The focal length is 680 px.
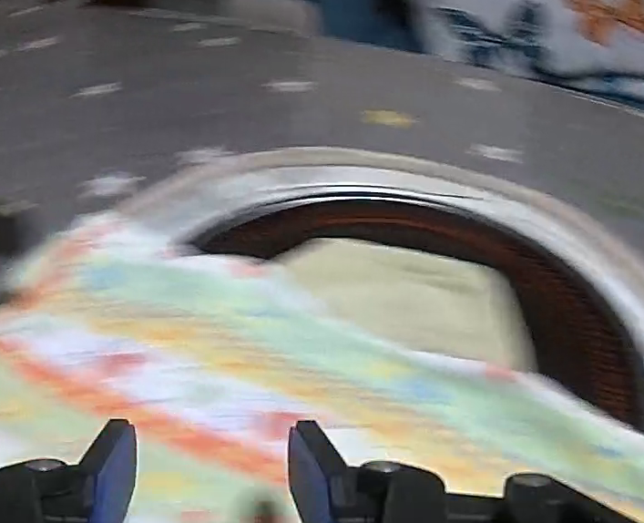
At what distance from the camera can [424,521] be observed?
8.3 cm

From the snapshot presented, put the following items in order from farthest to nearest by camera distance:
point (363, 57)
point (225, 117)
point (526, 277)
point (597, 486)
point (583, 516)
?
point (363, 57) → point (225, 117) → point (526, 277) → point (597, 486) → point (583, 516)

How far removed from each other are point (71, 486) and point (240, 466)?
11.2 cm

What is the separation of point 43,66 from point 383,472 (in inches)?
19.59

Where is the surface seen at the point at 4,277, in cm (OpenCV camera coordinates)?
(-14.7, 0.7, 28.9)

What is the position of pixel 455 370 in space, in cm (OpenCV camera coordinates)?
(5.1, 4.0, 24.9)

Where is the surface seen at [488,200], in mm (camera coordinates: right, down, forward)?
(94, -34, 369)

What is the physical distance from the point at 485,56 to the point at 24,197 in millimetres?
1209

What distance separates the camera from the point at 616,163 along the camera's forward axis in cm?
42.3

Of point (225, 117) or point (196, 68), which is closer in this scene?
point (225, 117)

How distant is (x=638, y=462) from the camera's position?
21.1cm

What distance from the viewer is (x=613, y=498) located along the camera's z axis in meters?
0.20

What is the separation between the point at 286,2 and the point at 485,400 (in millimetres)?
1105

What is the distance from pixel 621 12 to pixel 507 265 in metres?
1.29

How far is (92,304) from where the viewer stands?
265mm

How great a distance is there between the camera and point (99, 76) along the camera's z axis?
1.572ft

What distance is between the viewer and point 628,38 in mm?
1333

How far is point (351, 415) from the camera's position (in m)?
0.23

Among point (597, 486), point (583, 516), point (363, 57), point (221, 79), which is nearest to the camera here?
point (583, 516)

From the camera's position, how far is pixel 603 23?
4.379 ft

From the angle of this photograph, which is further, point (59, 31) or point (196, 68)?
point (59, 31)

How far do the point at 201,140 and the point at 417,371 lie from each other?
21.9 centimetres

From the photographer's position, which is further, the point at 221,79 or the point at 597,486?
the point at 221,79
